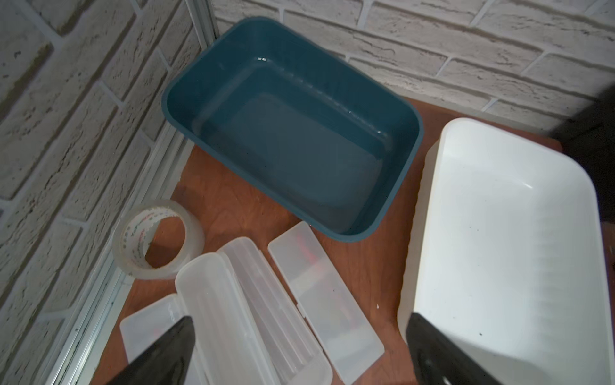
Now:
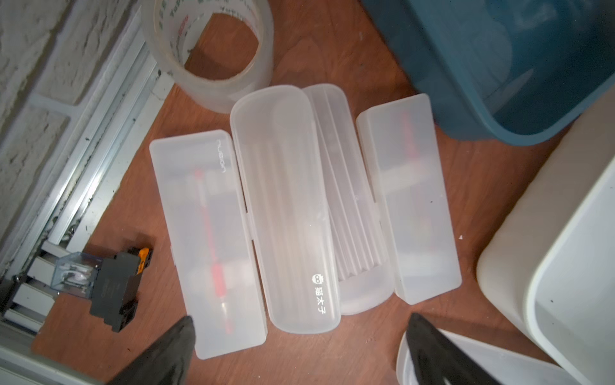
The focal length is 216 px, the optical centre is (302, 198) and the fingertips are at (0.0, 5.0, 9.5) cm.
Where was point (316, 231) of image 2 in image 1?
[248, 348]
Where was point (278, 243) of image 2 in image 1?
[226, 367]
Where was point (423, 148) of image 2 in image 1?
[317, 254]
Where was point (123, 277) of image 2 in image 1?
out of view
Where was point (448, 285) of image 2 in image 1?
[376, 355]
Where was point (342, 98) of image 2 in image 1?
[250, 242]
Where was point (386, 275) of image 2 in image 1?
[323, 364]
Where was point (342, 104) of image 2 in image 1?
[252, 245]
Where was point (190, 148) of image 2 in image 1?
[149, 315]
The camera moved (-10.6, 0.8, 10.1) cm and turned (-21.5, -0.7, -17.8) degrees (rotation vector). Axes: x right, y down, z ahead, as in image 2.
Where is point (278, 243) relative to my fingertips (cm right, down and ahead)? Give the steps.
Same point in image 1: (226, 367)
Lens distortion: small
Without the rotation = (226, 367) rotated by (21.5, 0.7, 17.8) degrees = (212, 239)
Shift in x = 212 - 278 = -66 px
Pixels from centre = 212 - 302 = -90 px
Depth = (focal length · move right - pixels from centre · move ahead) / shift = (216 · (-10.6) - (-90) · 10.1) / (-66) = (-2289.6 - (-909)) / (-66) = -1380.6 / (-66) = 20.9 cm
Right of the camera ≈ -2.3 cm
Down from the camera ≈ 4.1 cm
From the fingertips = (right, down, depth) - fingertips = (-2.3, 4.1, 20.9) - (0.0, 5.0, 9.5) = (-2.3, -0.9, 11.4) cm
Would closing now pinch that exact spot? no
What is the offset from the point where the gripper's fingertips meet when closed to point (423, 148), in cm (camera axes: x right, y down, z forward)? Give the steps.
Same point in image 1: (317, 254)
Lens distortion: small
Without the rotation = (317, 254) rotated by (21.5, 0.7, 17.8) degrees = (314, 175)
Shift in x = 314 - 423 = -109 px
Pixels from centre = 314 - 302 = 12 px
Depth = (focal length · move right - pixels from centre · move ahead) / shift = (216 · (-10.6) - 12 · 10.1) / (-109) = (-2289.6 - 121.2) / (-109) = -2410.8 / (-109) = 22.1 cm
Right of the camera ≈ 12.4 cm
Down from the camera ≈ -4.8 cm
From the fingertips = (right, down, depth) - fingertips = (12.4, -4.8, 22.1) - (0.0, 5.0, 9.5) = (12.4, -9.8, 12.6) cm
Would closing now pinch that exact spot? no
